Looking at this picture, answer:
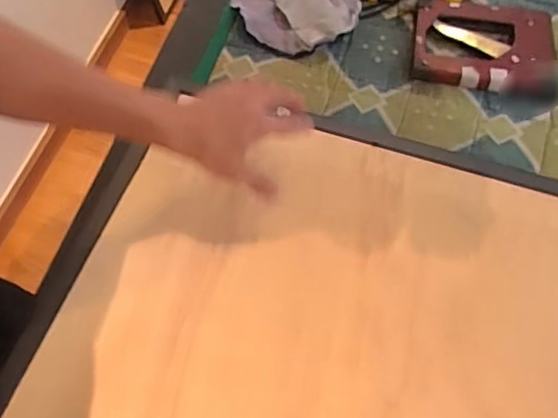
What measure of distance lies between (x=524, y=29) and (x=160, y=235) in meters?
0.49

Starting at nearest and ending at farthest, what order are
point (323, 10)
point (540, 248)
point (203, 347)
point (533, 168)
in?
1. point (203, 347)
2. point (540, 248)
3. point (533, 168)
4. point (323, 10)

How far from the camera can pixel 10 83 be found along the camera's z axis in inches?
15.63

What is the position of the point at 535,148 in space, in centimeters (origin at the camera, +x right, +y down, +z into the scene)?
(27.5, -6.5, 65.4)

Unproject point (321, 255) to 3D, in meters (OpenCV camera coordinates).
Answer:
(0.038, 0.044, 0.552)

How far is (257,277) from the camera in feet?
1.77

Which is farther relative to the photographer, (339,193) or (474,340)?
(339,193)

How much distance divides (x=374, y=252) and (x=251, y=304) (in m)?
0.13

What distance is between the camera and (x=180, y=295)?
529 millimetres

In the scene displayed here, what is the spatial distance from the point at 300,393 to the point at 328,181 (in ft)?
0.70

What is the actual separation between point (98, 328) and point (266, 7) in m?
0.45

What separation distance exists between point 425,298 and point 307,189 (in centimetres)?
15.3

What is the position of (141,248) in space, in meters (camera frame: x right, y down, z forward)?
(-0.135, 0.038, 0.546)

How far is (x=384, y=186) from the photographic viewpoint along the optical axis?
1.982 feet

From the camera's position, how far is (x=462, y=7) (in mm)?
724

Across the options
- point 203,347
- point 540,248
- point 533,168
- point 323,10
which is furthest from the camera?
point 323,10

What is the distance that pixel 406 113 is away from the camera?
67.3 cm

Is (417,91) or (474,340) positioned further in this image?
(417,91)

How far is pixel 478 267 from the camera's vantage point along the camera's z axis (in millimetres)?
551

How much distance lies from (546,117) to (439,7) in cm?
18.1

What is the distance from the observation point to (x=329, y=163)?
1.984 feet

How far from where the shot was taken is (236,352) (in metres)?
0.50

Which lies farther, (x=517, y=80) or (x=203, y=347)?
(x=517, y=80)
